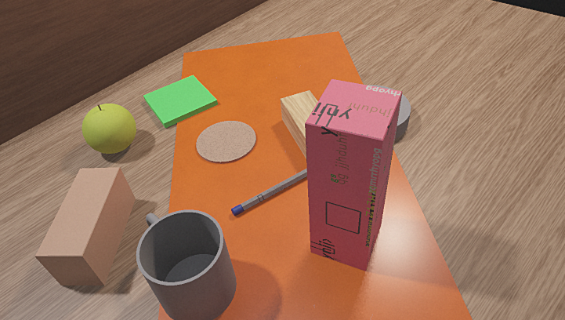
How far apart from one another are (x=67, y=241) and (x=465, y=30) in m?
0.749

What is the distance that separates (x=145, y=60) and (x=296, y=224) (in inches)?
25.55

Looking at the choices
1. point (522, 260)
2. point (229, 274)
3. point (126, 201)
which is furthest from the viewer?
point (126, 201)

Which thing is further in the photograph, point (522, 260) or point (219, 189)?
point (219, 189)

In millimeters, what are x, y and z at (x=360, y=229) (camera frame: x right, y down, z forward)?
(74, 67, 401)

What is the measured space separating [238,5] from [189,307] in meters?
0.891

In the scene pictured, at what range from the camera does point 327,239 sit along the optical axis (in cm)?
43.6

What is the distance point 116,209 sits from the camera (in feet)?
1.613

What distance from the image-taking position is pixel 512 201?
50.4cm

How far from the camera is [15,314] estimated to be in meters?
0.442

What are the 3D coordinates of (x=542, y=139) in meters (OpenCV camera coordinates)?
(0.351, -0.028, 0.572)

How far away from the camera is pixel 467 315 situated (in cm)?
40.9

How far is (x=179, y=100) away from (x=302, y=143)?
23.9 centimetres

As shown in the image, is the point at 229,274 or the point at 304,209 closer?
the point at 229,274

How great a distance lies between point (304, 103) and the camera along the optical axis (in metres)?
0.595

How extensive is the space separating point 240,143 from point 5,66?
1.623 feet

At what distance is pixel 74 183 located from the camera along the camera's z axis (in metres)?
0.489

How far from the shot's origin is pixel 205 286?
37.9 centimetres

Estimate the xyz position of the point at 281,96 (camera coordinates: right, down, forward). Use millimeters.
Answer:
(-1, -106, 681)

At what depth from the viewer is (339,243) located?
43.2 centimetres

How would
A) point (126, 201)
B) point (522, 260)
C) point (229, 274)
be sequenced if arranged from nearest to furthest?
point (229, 274)
point (522, 260)
point (126, 201)

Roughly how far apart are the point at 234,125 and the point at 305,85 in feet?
0.493

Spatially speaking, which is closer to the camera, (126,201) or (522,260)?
(522,260)
